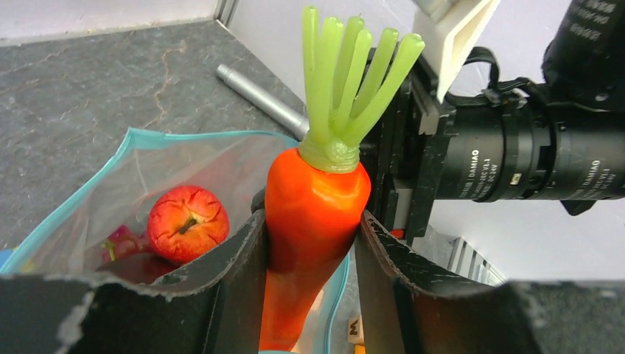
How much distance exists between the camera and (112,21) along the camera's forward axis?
0.521m

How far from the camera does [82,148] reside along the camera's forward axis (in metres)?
0.385

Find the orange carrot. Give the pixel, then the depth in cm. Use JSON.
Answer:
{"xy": [317, 192], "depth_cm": 11.2}

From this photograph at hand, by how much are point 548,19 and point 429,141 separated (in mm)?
480

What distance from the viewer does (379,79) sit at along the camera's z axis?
10.4 centimetres

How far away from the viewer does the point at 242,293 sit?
9.0cm

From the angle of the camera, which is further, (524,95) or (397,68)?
(524,95)

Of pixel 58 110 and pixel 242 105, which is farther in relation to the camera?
pixel 242 105

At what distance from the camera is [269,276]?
5.58 inches

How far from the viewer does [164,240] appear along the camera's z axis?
0.247m

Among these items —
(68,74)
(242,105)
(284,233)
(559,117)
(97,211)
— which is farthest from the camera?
(242,105)

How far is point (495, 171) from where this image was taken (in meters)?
0.154

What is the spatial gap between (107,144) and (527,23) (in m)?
0.614

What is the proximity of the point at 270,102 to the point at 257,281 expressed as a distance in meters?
0.499

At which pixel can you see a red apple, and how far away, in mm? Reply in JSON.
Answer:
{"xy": [189, 221], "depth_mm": 255}

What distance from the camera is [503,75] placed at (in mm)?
515

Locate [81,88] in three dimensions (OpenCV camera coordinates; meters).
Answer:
(-0.322, -0.121, 0.429)

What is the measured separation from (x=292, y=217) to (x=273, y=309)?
0.063 metres

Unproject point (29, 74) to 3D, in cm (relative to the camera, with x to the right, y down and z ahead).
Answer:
(-36.9, -13.3, 40.4)
